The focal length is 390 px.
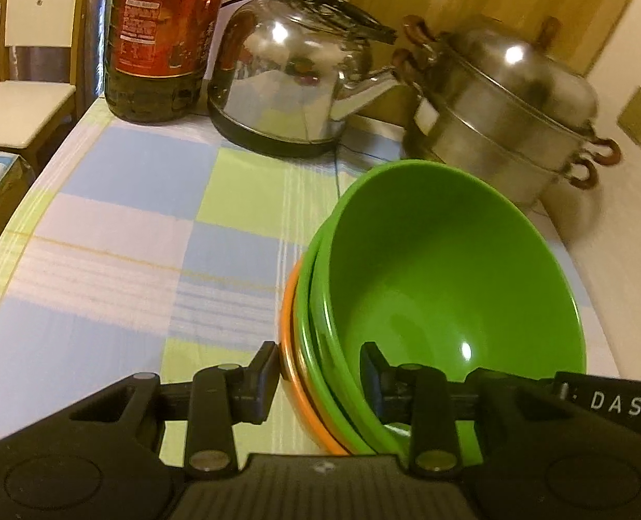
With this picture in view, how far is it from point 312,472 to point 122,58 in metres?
0.53

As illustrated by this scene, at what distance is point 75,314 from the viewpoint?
0.30 meters

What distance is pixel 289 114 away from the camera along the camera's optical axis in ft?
1.62

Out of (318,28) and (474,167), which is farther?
(474,167)

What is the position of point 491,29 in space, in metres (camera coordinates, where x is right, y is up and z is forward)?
(0.227, 0.306, 0.411)

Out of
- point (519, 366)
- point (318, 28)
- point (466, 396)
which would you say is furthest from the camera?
point (318, 28)

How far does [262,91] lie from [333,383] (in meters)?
0.45

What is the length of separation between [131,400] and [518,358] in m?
0.19

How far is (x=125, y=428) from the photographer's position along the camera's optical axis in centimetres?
6.7

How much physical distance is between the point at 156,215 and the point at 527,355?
38.2 cm

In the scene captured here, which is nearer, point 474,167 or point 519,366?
point 519,366

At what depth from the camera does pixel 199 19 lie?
0.41m

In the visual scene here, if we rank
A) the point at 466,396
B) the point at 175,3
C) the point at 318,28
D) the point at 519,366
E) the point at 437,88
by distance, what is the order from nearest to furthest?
the point at 466,396, the point at 519,366, the point at 175,3, the point at 318,28, the point at 437,88

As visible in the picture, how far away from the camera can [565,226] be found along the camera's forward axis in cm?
65.7

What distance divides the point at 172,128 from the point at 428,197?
17.55 inches

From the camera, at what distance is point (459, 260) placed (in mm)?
209

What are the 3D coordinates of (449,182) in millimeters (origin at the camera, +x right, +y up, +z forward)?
(65, 39, 184)

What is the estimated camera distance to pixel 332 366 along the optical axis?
119 mm

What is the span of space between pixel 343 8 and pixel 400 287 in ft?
1.56

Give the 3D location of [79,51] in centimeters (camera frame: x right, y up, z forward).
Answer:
(-83.0, 71.4, 99.7)

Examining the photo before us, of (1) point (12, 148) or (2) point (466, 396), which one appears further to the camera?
(1) point (12, 148)

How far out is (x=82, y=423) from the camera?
0.206 ft

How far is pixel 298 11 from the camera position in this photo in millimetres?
442
